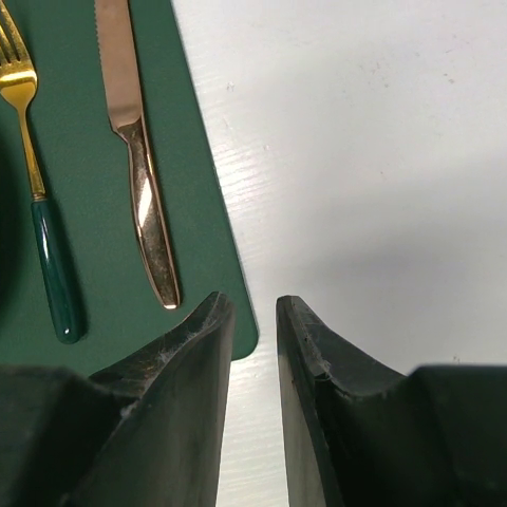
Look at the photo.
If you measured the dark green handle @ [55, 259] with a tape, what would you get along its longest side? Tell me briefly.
I'd guess 8.1cm.

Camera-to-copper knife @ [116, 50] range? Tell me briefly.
21.7cm, roughly.

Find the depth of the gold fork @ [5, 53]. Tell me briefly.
It's 21.9cm away.

